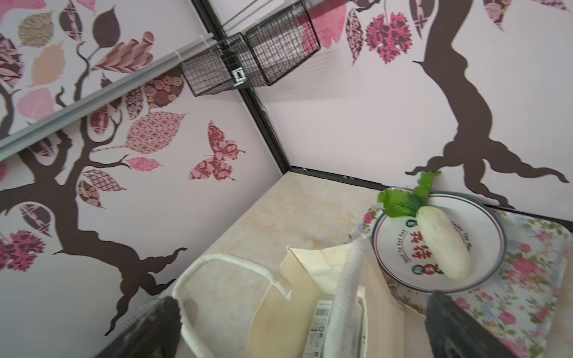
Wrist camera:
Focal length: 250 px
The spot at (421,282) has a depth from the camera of 38cm.
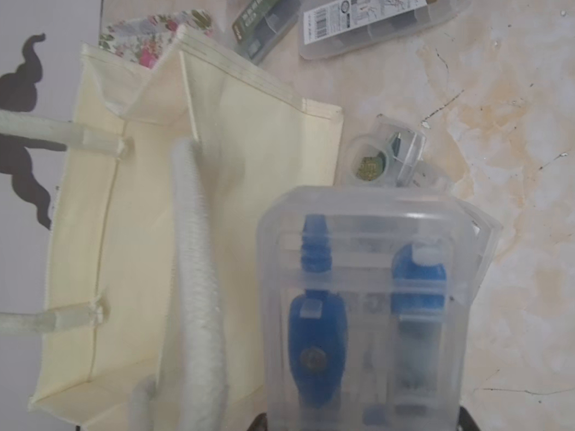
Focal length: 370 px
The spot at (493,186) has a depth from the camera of 22cm.
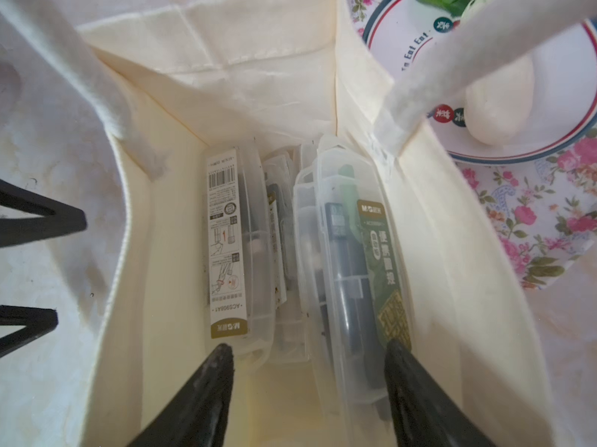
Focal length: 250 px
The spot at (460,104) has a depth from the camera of 21cm.
